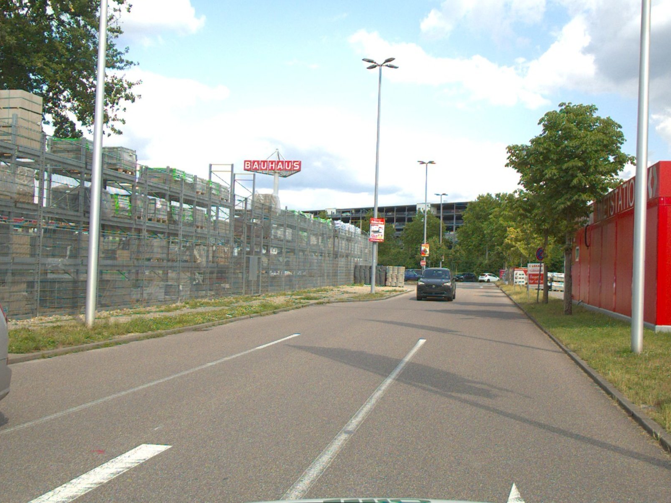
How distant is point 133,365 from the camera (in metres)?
10.3

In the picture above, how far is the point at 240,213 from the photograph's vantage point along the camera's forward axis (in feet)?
94.5

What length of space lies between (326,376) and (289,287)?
1067 inches

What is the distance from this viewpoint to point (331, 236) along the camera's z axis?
46.6m

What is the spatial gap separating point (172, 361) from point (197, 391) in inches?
111

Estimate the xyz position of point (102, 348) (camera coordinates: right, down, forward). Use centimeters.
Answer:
(-431, 172, 1254)

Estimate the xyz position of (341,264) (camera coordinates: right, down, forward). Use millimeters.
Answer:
(448, 942, 50432)

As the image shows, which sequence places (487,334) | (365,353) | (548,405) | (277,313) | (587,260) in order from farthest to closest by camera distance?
(587,260)
(277,313)
(487,334)
(365,353)
(548,405)

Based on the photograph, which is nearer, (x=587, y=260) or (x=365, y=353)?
(x=365, y=353)

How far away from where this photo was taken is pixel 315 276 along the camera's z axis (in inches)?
1666

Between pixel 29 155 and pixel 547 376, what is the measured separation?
41.7 ft

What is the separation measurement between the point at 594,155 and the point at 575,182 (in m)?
1.12

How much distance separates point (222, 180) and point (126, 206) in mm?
8930

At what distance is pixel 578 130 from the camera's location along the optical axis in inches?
833

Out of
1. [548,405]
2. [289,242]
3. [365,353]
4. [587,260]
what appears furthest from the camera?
[289,242]

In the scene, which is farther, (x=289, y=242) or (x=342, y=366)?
(x=289, y=242)

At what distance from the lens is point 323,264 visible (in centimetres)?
4467

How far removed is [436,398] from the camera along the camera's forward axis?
319 inches

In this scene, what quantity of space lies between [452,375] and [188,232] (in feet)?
51.4

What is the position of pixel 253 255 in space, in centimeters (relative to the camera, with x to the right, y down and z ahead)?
(-370, 15, 3052)

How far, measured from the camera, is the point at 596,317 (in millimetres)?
18571

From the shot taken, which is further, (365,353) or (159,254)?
(159,254)

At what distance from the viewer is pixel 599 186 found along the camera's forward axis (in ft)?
65.6
